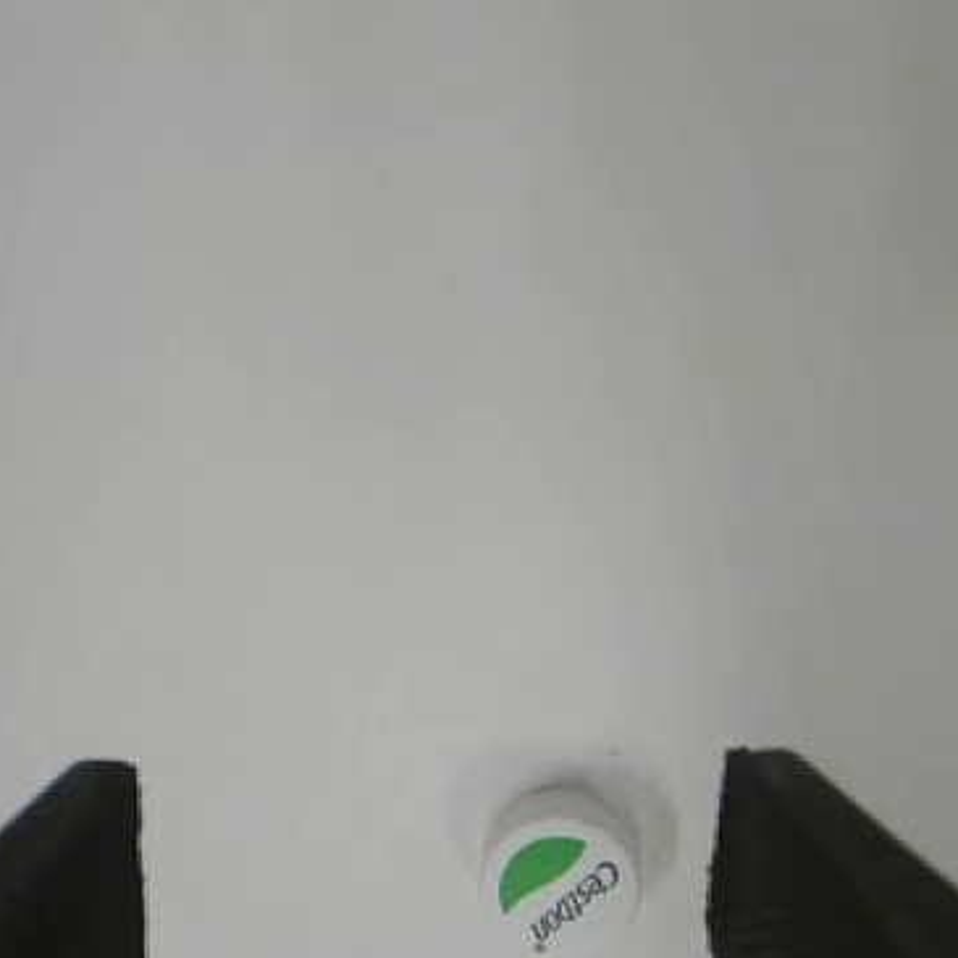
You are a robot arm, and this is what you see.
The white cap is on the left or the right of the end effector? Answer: right
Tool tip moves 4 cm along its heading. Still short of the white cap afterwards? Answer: yes
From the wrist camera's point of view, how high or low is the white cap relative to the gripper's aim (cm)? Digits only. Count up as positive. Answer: -8.6
